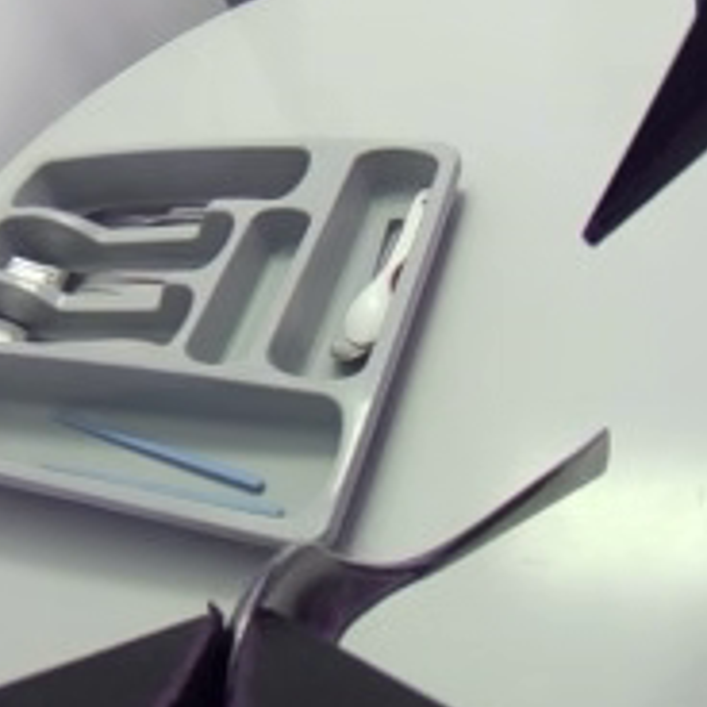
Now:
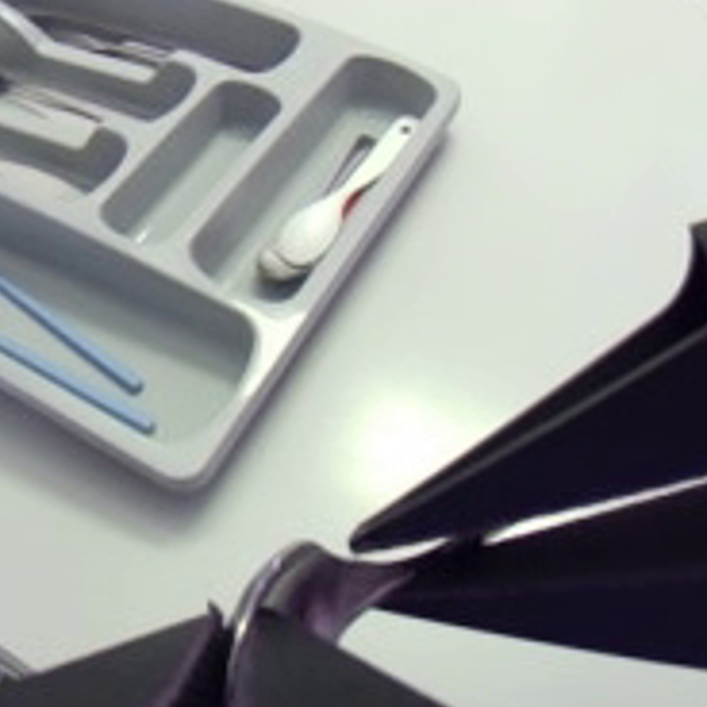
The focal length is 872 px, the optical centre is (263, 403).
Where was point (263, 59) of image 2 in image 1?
[284, 184]
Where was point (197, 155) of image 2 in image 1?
[257, 282]
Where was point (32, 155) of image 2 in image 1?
[116, 327]
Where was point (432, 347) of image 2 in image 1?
[499, 374]
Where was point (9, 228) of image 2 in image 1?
[116, 390]
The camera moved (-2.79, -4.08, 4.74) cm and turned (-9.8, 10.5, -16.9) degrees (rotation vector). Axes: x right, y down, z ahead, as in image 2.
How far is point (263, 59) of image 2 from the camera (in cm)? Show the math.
Same point in image 1: (284, 184)
Lens distortion: too large to triangulate
Depth by eye: about 50.4 cm
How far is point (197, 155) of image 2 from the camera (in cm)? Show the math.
Same point in image 1: (257, 282)
Lens distortion: too large to triangulate
Depth by eye: about 46.6 cm
